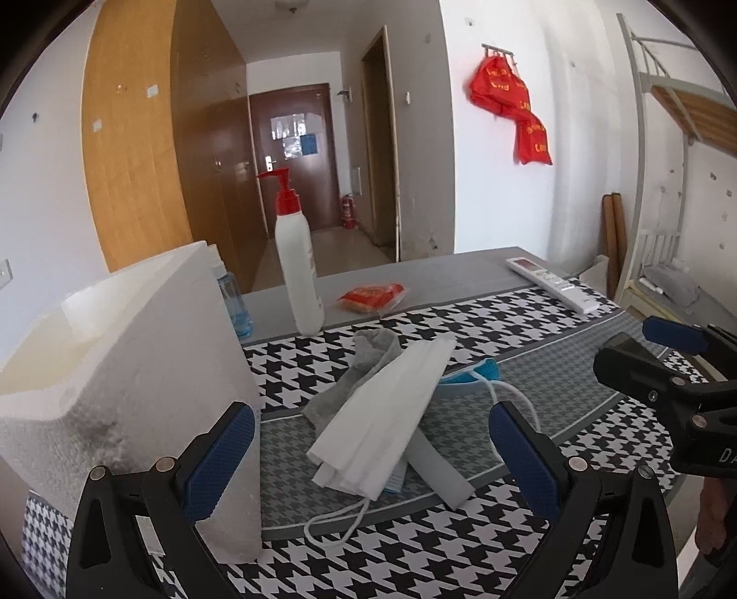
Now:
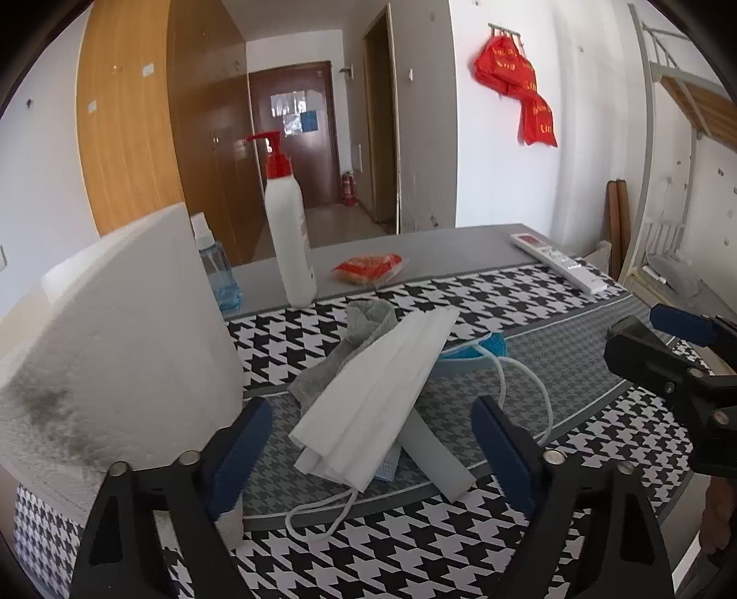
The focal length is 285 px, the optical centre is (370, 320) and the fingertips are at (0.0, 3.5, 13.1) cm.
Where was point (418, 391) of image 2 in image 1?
[422, 411]
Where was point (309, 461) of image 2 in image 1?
[326, 476]
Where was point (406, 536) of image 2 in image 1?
[413, 540]
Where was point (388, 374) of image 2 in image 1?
[394, 397]
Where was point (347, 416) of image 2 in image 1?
[358, 434]
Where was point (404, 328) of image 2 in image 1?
[408, 355]
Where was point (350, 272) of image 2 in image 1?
[355, 301]
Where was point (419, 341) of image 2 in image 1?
[422, 367]
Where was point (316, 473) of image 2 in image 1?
[332, 486]
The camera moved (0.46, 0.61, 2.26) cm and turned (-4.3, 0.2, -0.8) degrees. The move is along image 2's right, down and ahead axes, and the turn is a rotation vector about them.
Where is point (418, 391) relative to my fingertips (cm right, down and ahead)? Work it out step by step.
In image 1: (422, 411)
Lens distortion: small
Without the rotation = (422, 411) rotated by (4.3, -0.2, 0.8) degrees = (419, 389)
Parallax in y = 389 - 391 = -2 px, too small to triangulate
Depth ~ 14.4 cm
Right of the camera = (x - centre x) * depth / focal length = (418 - 370) * 14.4 / 285 = 2.4 cm
Down from the camera = (y - centre y) * depth / focal length = (391 - 320) * 14.4 / 285 = 3.6 cm
From the fingertips = (right, down, depth) - fingertips = (2.4, 3.6, 14.4) - (0.0, 3.5, 13.1) = (2.4, 0.1, 1.3) cm
Would closing now pinch that exact spot? maybe
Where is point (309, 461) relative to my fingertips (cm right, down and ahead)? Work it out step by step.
In image 1: (326, 476)
Lens distortion: large, but it has little effect on this depth
Without the rotation = (326, 476) rotated by (4.3, -0.2, 0.8) degrees = (325, 449)
Parallax in x = 325 - 309 = 16 px
Pixels from centre = 325 - 370 = -45 px
Depth = (focal length * move right - pixels from centre * move ahead) / parallax = (285 * 0.46 - (-45) * 2.26) / 16 = (131.1 - (-101.7)) / 16 = 232.8 / 16 = 14.6 cm
Right of the camera ~ -3.5 cm
Down from the camera ~ 8.1 cm
From the fingertips = (right, down, depth) - fingertips = (-3.5, 8.1, 14.6) - (0.0, 3.5, 13.1) = (-3.5, 4.6, 1.5) cm
Would closing now pinch that exact spot? no
